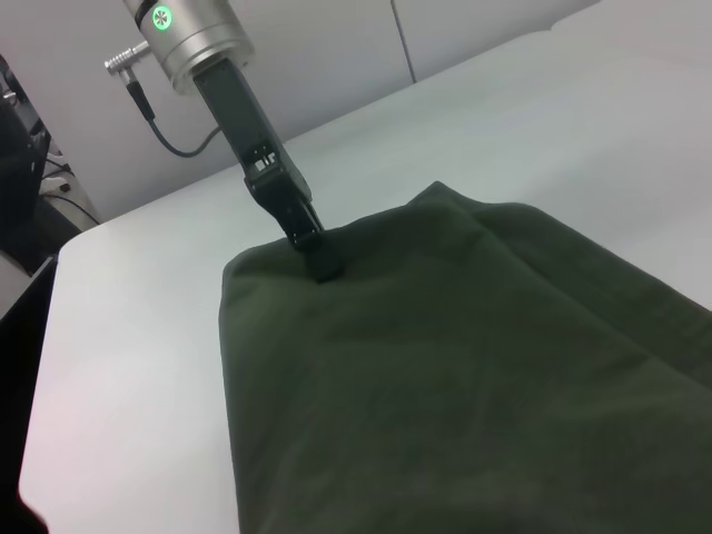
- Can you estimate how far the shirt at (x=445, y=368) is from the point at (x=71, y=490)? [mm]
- 222 mm.
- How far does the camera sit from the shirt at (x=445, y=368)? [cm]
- 35.4 cm.
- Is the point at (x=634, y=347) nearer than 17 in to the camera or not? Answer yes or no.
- Yes.
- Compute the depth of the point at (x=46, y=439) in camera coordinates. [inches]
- 17.1 in.
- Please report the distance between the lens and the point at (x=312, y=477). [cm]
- 31.9 cm.
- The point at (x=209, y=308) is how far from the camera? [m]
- 0.509 m.
